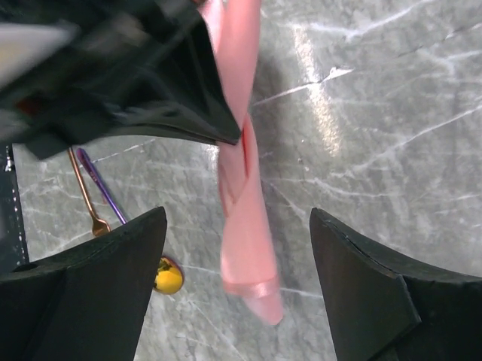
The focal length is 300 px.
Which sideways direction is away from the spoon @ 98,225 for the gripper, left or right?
right
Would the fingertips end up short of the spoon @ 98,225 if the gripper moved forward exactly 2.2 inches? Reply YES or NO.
YES
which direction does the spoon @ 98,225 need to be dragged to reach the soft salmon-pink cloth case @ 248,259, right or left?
right
